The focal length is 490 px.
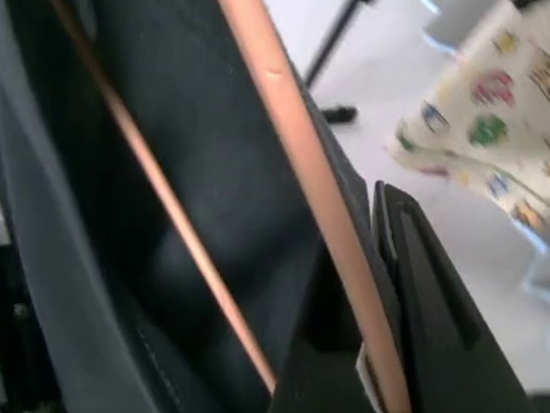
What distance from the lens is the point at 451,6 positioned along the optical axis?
1362 millimetres

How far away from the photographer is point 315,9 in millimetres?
1362

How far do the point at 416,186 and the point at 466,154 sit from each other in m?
0.737

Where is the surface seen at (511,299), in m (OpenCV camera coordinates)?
(0.626, 0.245, 1.217)

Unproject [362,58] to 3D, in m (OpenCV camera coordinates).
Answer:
(0.250, -0.424, 1.363)

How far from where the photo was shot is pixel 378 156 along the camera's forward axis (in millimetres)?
1259

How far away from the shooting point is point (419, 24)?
4.778 ft

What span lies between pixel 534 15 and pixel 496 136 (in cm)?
15.9

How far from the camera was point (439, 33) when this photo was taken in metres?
1.439

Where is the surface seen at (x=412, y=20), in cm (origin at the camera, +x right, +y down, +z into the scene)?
(42.2, -57.4, 145.2)

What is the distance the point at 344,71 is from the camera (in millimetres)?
1331

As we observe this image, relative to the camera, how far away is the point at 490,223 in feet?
4.193

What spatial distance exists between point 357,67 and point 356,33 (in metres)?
0.112

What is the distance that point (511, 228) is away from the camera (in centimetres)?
128.6

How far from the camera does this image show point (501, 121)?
1.629 feet

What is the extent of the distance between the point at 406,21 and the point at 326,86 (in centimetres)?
38.6

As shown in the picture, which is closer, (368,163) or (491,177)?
(491,177)

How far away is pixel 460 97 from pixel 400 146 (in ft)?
0.315

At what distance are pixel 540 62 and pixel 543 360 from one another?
103.8cm
